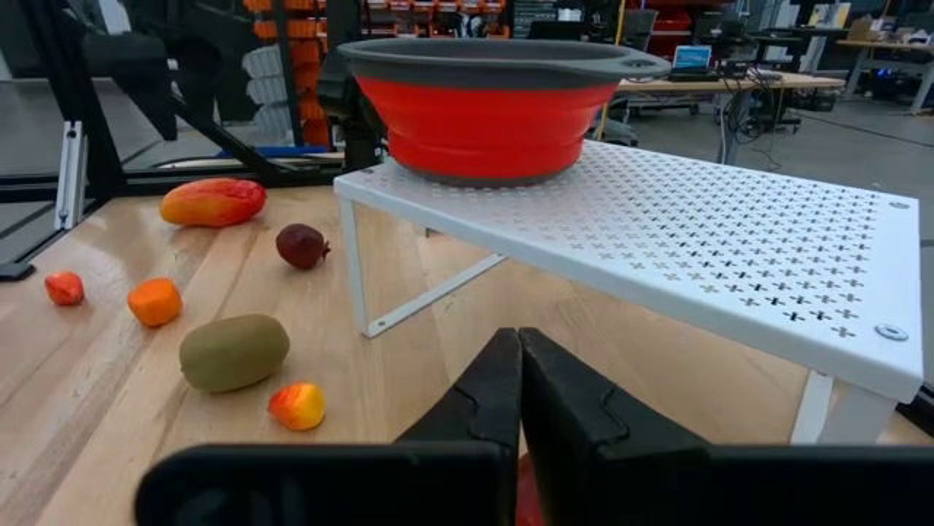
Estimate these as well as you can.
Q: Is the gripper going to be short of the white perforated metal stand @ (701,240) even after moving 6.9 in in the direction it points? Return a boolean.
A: False
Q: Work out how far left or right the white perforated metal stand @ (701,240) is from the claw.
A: Should be 10.8 cm right.
